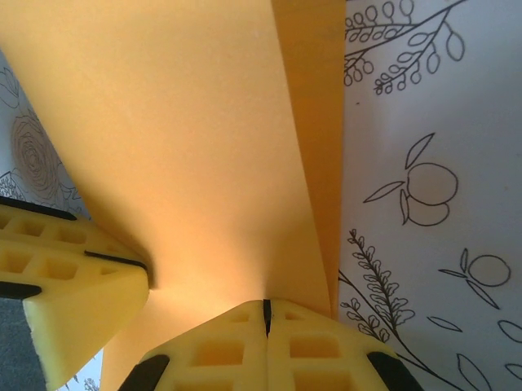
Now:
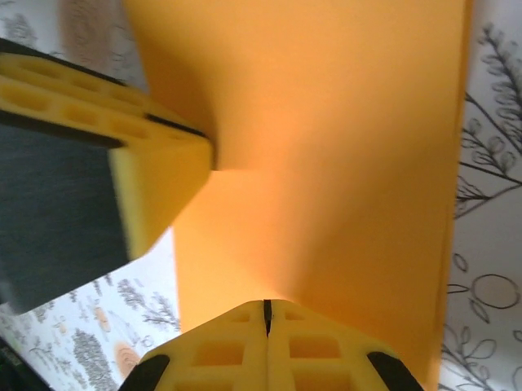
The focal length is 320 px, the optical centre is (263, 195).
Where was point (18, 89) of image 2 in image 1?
out of view
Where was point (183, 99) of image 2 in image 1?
[123, 235]
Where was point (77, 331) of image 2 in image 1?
out of view
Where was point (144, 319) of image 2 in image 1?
out of view
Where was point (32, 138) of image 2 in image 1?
out of view
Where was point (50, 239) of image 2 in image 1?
out of view
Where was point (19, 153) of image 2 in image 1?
out of view
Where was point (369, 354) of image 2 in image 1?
on the gripper
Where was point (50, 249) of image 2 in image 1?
out of view
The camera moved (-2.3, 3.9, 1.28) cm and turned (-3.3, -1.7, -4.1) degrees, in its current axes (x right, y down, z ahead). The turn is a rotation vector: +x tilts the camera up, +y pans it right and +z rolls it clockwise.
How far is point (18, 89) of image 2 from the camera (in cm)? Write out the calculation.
Match in image 1: out of view, so can't triangulate
Depth by eye ≈ 7.5 cm
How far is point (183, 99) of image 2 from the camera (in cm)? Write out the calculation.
Match in image 1: (123, 235)
Lens distortion: small
Without the rotation = (123, 235) rotated by (3.3, 1.7, 4.1) degrees = (133, 206)
Parallax in y = 206 − 99 = 107 px
Pixels from centre = 206 − 195 = 11 px
Depth = (focal length × move down − pixels from centre × move ahead) / parallax = (320 × 3.9 − 11 × 1.28) / 107 = (1248 − 14.08) / 107 = 1233.92 / 107 = 11.5 cm
